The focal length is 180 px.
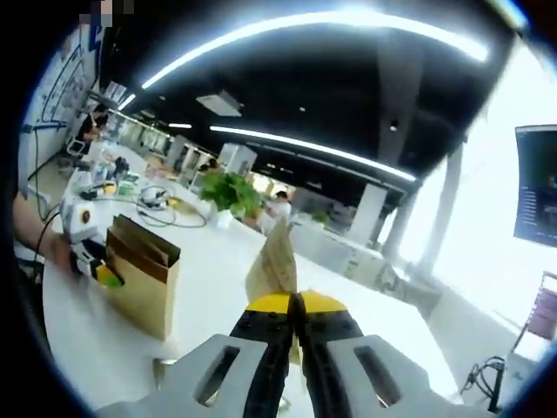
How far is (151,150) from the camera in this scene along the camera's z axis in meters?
4.38

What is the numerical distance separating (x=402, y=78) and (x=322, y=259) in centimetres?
239.2

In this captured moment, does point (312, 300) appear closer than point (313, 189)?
Yes

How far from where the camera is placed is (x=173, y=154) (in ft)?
15.35

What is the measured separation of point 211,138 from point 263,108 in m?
2.36

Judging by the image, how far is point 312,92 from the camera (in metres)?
2.63

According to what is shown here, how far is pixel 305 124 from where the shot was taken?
368.8cm

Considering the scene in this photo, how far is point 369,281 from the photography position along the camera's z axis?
261.3 cm

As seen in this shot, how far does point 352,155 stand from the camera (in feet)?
13.28

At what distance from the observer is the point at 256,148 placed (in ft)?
17.70

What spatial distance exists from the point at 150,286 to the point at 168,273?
47 millimetres

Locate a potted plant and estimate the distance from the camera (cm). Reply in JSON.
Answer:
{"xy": [228, 193], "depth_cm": 91.5}

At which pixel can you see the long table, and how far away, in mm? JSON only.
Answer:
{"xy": [209, 305], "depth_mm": 347}

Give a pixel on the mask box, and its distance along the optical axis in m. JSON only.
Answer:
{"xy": [144, 279], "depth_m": 0.172}

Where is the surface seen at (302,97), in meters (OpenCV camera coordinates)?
(0.165, -1.971, 2.845)

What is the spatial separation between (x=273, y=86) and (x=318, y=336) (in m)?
3.48

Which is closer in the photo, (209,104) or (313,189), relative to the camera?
(209,104)

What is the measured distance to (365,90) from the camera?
2.14m

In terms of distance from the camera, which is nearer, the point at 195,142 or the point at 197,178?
the point at 197,178

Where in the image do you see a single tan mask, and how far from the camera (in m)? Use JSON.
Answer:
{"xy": [275, 261], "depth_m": 0.129}

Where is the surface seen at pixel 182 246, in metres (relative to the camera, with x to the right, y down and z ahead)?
(-0.387, 0.127, 0.554)
